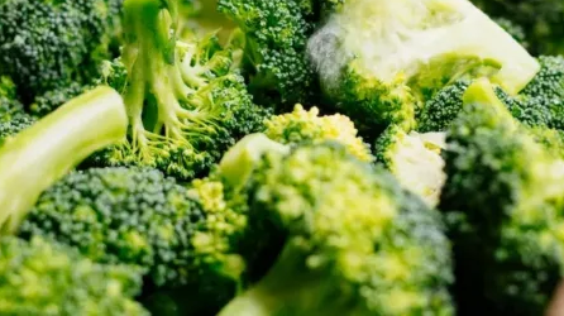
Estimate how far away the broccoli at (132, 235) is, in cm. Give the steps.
Endpoints: (49, 189), (232, 296)
True size ≈ 4.7 cm
Apparent size = sqrt((232 - 49)^2 + (296 - 189)^2) = 212 px
Focal length ≈ 1760 px
Depth = focal length * true size / apparent size = 1760 * 4.7 / 212 = 39.0 cm
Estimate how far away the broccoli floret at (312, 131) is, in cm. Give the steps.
Endpoints: (263, 131), (372, 156)
True size ≈ 2.6 cm
Apparent size = sqrt((372 - 263)^2 + (156 - 131)^2) = 112 px
Depth = focal length * true size / apparent size = 1760 * 2.6 / 112 = 40.9 cm
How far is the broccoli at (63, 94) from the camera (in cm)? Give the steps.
Endpoints: (30, 104), (125, 75)
True size ≈ 2.6 cm
Apparent size = sqrt((125 - 30)^2 + (104 - 75)^2) = 99 px
Depth = focal length * true size / apparent size = 1760 * 2.6 / 99 = 46.2 cm
